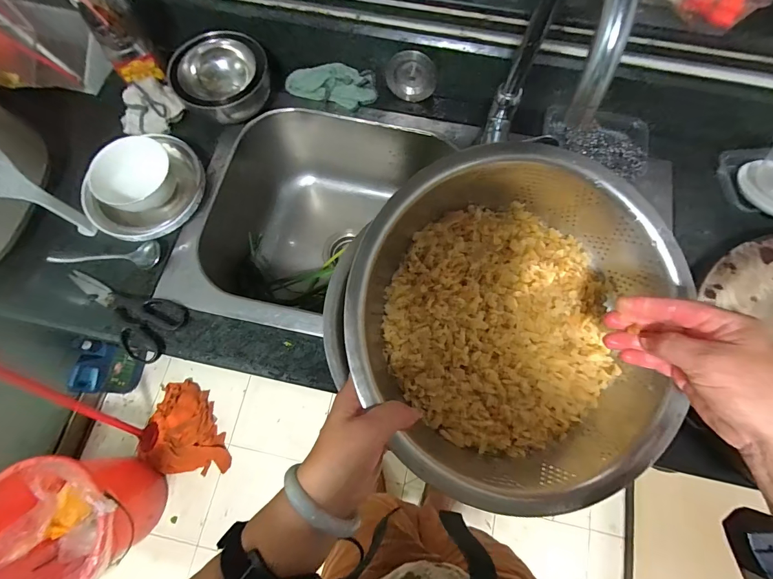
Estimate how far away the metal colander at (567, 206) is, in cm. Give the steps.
Endpoints: (518, 141), (518, 517)
Physical size ≈ 36.7 cm
Apparent size = 517 − 141 = 376 px
Focal length ≈ 360 px
Depth = focal length × physical size ÷ apparent size = 360 × 36.7 ÷ 376 = 35.1 cm
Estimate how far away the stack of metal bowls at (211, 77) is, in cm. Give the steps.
Endpoints: (166, 76), (270, 76)
Physical size ≈ 17.1 cm
Apparent size = 270 − 166 = 104 px
Depth = focal length × physical size ÷ apparent size = 360 × 17.1 ÷ 104 = 59.2 cm
